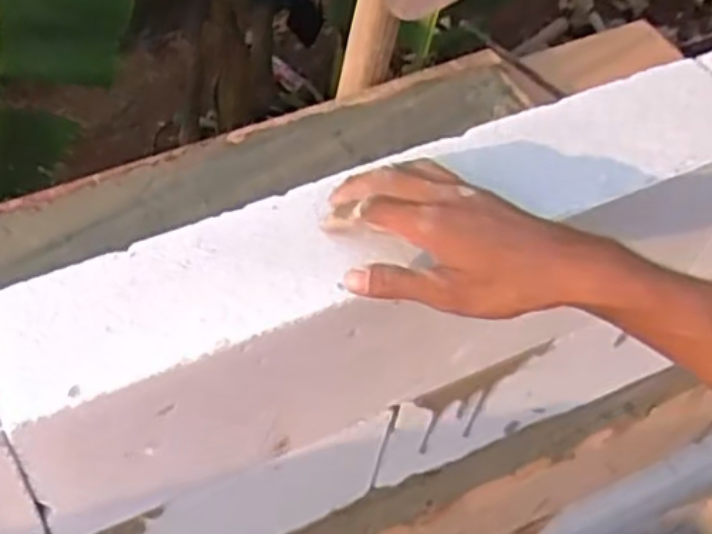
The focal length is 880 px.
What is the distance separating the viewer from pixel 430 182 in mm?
562

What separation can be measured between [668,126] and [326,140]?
632 mm

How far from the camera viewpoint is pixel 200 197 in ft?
3.930

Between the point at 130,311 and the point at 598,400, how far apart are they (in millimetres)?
638

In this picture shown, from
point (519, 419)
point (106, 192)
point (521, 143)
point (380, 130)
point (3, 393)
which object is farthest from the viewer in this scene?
point (380, 130)

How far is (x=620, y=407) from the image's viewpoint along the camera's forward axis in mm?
1063

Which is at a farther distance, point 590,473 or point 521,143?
point 590,473

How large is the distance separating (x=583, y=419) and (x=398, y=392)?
37.8cm

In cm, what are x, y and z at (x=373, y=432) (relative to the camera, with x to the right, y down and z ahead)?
(1.4, 14.5, 77.7)

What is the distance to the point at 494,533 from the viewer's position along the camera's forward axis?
3.907ft

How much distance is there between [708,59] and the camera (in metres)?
0.765

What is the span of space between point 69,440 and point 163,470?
0.113m

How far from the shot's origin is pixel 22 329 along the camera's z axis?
0.527 meters

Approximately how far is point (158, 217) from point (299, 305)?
0.668 metres

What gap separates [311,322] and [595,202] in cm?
23.9

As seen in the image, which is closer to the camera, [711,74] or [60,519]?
[60,519]

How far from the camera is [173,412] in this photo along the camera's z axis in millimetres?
569

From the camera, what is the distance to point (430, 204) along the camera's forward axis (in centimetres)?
54.6

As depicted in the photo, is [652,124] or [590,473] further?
[590,473]

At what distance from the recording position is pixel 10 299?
1.759 ft

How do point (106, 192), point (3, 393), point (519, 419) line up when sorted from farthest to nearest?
point (106, 192) > point (519, 419) > point (3, 393)

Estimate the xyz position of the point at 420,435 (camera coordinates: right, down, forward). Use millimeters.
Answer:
(59, 158, 841)

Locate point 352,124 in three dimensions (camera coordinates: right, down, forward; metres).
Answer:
(-0.007, -0.206, 1.289)
